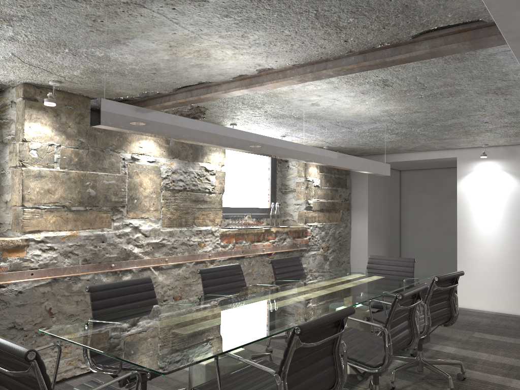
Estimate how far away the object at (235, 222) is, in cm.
507.8
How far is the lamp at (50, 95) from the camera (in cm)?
309.4
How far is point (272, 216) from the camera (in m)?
5.508
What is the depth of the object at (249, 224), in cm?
525.2
